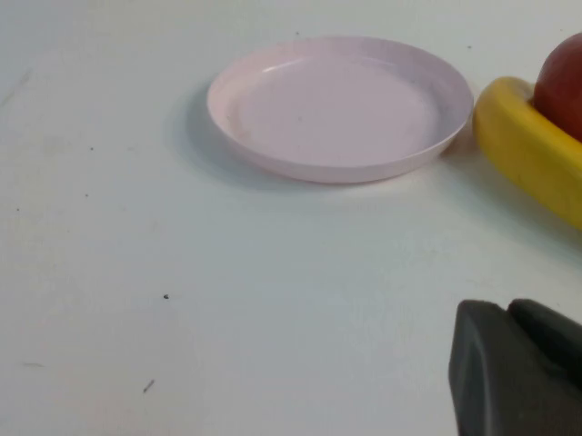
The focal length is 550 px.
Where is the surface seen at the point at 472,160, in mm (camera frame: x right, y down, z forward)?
(118, -42, 352)

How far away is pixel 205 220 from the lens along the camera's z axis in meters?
0.327

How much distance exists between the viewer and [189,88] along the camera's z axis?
0.449 meters

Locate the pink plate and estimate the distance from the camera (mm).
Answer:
[341,104], 409 mm

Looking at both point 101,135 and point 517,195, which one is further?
point 101,135

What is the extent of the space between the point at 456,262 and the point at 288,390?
4.46 inches

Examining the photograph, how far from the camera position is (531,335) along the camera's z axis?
9.4 cm

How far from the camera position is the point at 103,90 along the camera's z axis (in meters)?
0.456

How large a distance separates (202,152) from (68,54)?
222 mm

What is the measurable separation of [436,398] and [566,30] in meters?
0.388

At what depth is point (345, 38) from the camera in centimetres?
46.3

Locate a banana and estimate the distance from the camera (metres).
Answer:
(527,149), 0.306 metres

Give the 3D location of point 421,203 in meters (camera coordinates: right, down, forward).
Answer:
(0.079, -0.013, 0.325)

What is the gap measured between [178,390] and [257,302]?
0.058 metres

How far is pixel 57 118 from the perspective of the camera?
1.401ft

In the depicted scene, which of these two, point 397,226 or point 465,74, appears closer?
point 397,226

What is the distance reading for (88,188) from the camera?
358 mm

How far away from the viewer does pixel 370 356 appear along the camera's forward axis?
25.0 cm

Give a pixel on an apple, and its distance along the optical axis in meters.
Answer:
[564, 82], 0.309 meters

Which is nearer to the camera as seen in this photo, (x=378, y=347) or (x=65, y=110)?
(x=378, y=347)
